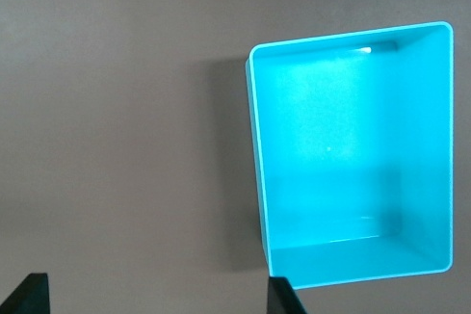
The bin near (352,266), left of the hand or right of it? right
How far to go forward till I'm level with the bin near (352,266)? 0.337 meters
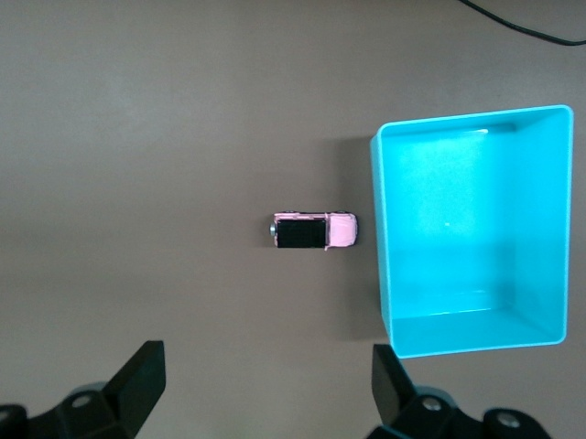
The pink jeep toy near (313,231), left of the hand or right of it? right
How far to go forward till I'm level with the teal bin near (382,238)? 0.343 meters
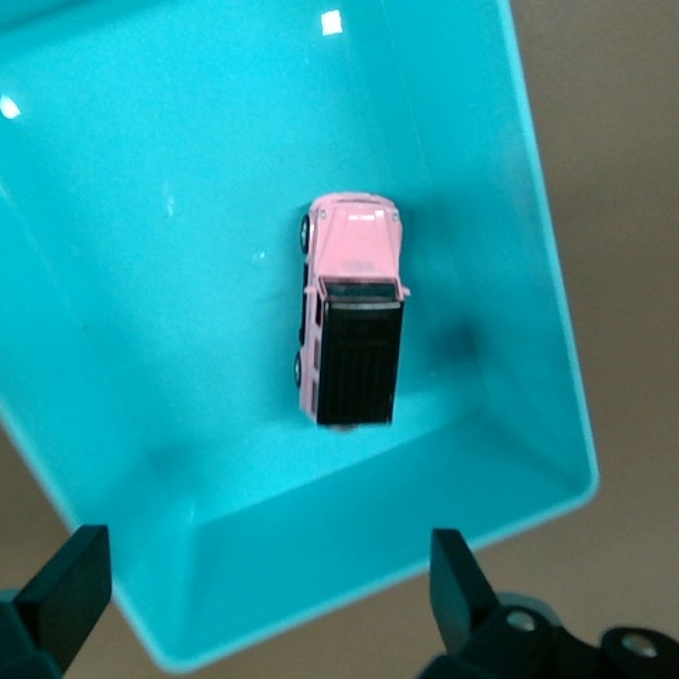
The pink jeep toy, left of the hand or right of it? right
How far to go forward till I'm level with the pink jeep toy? 0.115 meters
